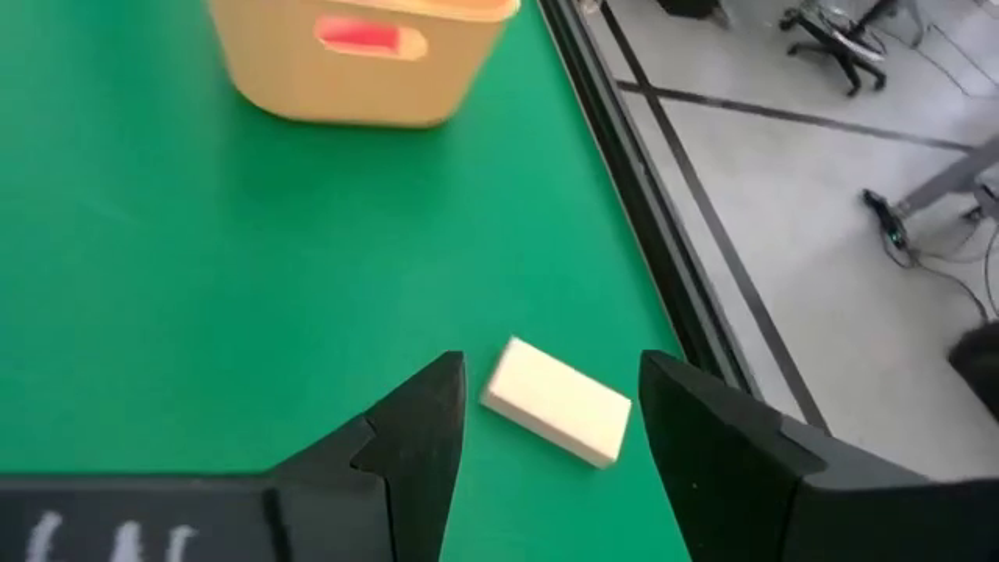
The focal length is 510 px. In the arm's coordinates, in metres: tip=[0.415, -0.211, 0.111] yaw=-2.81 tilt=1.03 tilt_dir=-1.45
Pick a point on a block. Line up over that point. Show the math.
Block: pixel (556, 401)
Spot straight below the gripper: (440, 493)
Gap right in the image ~ 0.043 m
Gap up in the image ~ 0.037 m
Image right, in the arm's axes = (cos(yaw), sin(yaw)) = (cos(-2.81), sin(-2.81)) = (-0.946, -0.326)
Image up, in the arm's axes = (-sin(yaw), cos(yaw)) = (0.326, -0.946)
Move = gap right * image right + gap up * image up = 0.043 * (-0.946, -0.326) + 0.037 * (0.326, -0.946) = (-0.029, -0.049) m
New position = tip + move = (0.415, -0.211) + (-0.029, -0.049) = (0.386, -0.260) m
Distance to move = sqrt((-0.029)**2 + (-0.049)**2) = 0.057 m
Lined up before the move (within 0.02 m)? 0.057 >= 0.02, so no
